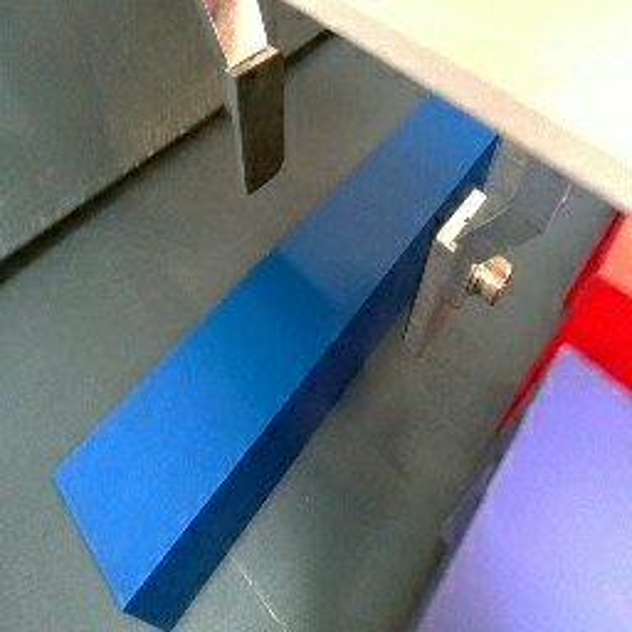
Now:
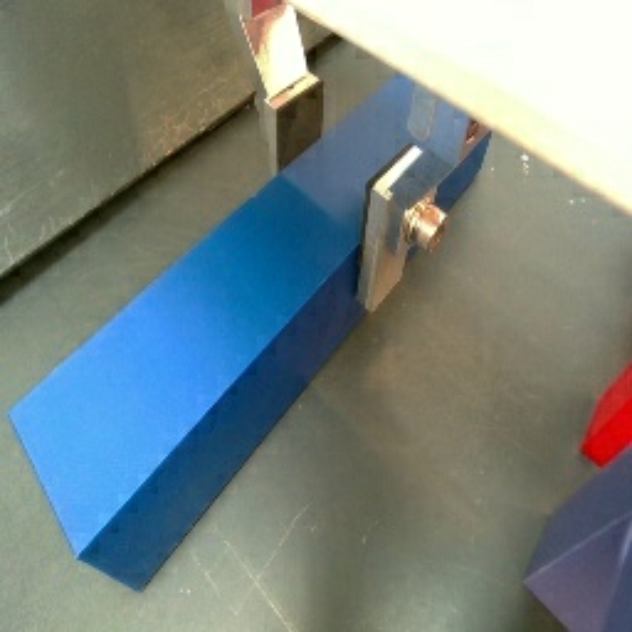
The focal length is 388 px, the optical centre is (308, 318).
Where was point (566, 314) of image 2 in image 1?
[499, 311]
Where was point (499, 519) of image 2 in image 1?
[426, 483]
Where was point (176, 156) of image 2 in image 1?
[157, 157]
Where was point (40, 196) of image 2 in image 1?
[31, 192]
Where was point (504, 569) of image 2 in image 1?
[427, 522]
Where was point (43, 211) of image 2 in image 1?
[33, 206]
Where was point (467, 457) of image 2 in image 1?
[403, 432]
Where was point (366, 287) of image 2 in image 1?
moved
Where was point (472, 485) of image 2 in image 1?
[406, 454]
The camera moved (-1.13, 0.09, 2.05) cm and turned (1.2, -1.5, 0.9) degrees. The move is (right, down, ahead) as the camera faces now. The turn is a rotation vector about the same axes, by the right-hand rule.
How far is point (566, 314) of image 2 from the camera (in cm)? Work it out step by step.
Same point in image 1: (499, 311)
Lens distortion: small
Corrected for the turn = (499, 311) rotated by (-1.2, 1.5, -0.9) degrees = (512, 316)
Disparity in x = 512 − 566 = -54 px
Pixels from centre = 512 − 308 = 204 px
Depth = (focal length × move right − pixels from centre × move ahead) / disparity = (388 × (-1.13) − 204 × 2.05) / (-54) = (-438.44 − 418.2) / (-54) = -856.64 / (-54) = 15.9 cm
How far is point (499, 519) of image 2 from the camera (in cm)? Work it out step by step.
Same point in image 1: (426, 483)
Lens distortion: small, but non-square pixels can throw off triangulation
Estimated depth ≈ 11.9 cm
